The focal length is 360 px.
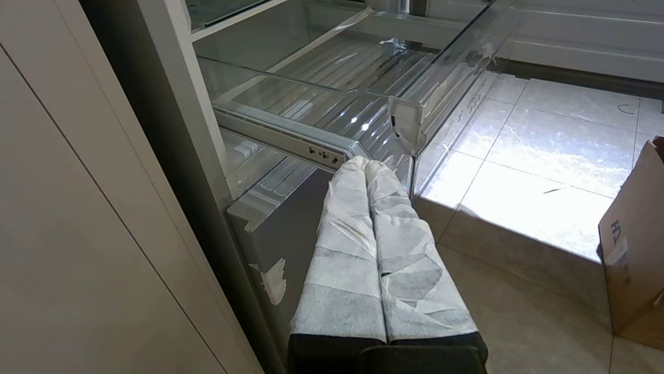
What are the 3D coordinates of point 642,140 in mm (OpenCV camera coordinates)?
(1533, -228, 1761)

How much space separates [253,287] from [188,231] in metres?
0.164

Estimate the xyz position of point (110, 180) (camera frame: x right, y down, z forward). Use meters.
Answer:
(-0.224, -0.006, 0.364)

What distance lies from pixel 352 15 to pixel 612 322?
119.1 cm

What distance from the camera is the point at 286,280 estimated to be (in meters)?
0.587

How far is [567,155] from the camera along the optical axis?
172.0 cm

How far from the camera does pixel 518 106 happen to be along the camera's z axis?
207.1cm

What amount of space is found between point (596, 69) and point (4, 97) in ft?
2.535

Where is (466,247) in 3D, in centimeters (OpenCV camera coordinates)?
(51.6, 23.3, 136.8)

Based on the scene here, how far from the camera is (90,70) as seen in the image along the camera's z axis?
1.018 feet

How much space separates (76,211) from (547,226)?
1.536 m

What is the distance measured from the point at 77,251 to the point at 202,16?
0.909ft

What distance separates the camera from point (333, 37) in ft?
2.207

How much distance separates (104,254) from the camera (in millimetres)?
388

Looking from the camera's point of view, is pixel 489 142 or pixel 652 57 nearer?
pixel 652 57

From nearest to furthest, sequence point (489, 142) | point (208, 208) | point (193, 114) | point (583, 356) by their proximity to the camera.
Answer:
point (193, 114), point (208, 208), point (583, 356), point (489, 142)

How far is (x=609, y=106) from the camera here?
199.8 centimetres

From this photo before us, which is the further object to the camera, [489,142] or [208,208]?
[489,142]

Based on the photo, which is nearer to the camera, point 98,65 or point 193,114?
point 98,65

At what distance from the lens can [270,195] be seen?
49.8 cm

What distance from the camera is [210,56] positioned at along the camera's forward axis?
44.6cm

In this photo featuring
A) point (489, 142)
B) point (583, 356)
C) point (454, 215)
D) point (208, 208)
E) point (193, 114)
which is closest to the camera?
point (193, 114)

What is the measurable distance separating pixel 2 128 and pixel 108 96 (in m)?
0.082
